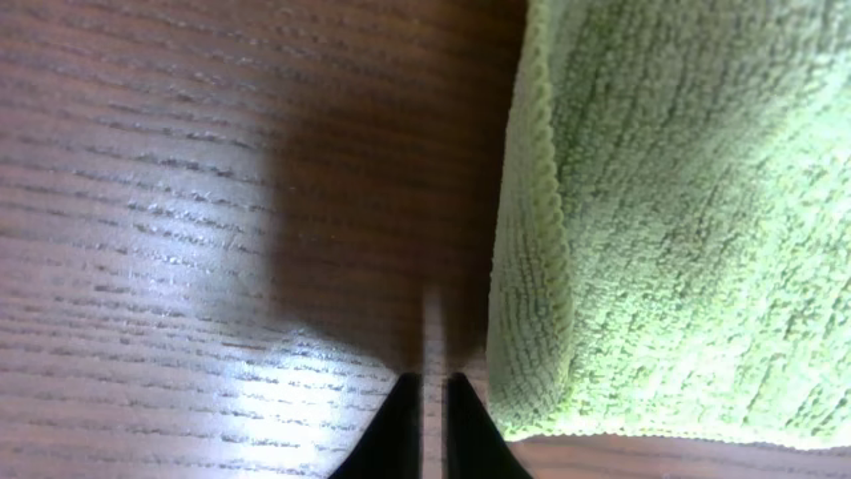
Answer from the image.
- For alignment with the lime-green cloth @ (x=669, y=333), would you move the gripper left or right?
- right
